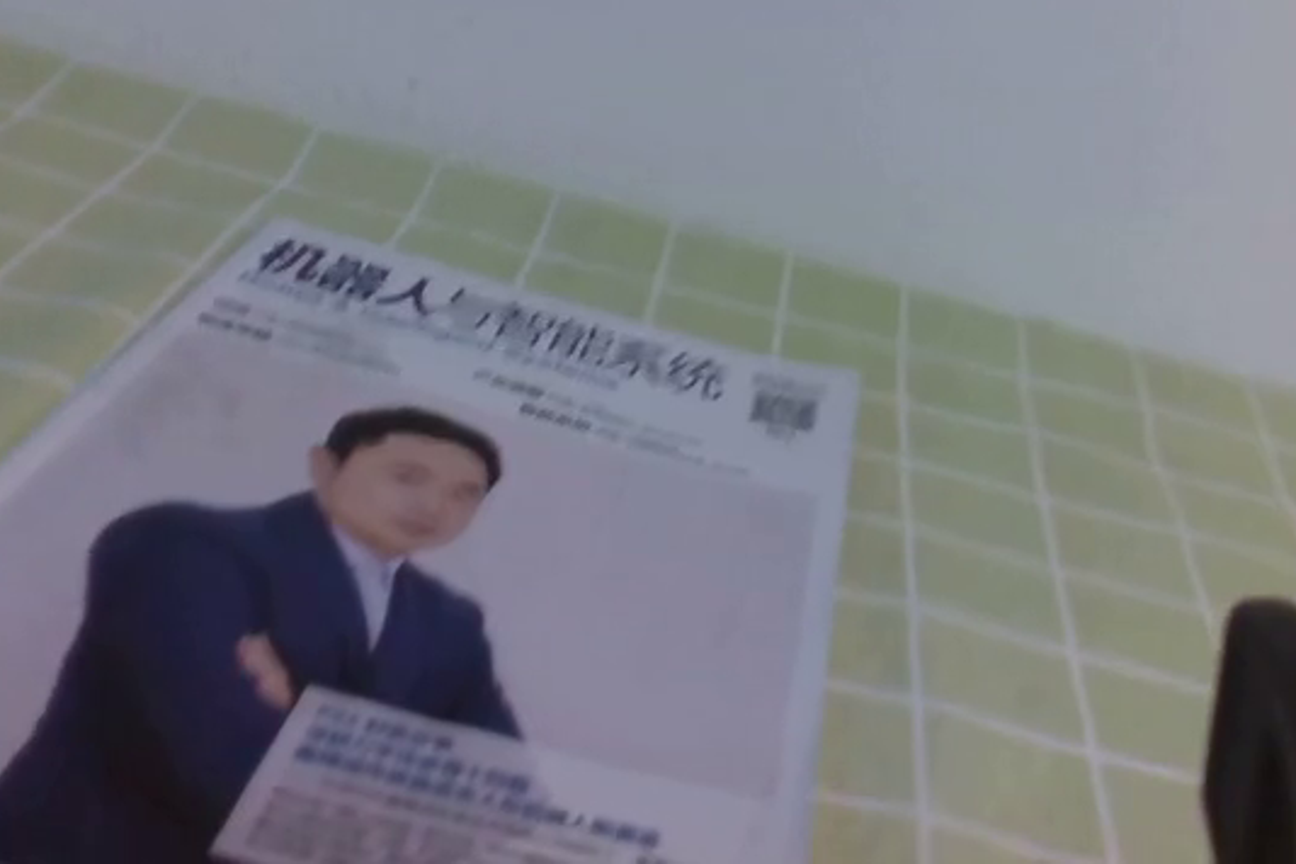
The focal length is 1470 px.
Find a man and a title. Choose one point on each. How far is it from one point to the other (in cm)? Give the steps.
Man: pixel (224, 610), depth: about 34.1 cm
Title: pixel (498, 324), depth: about 48.0 cm
Difference across the image: about 7.6 cm
Depth difference = 48.0 - 34.1 = 13.9 cm
Straight-line distance = sqrt(difference across the image^2 + depth difference^2) = sqrt(7.6^2 + 13.9^2) = 15.8 cm
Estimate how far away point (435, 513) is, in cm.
39.2
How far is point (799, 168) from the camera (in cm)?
56.5
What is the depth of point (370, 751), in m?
0.32
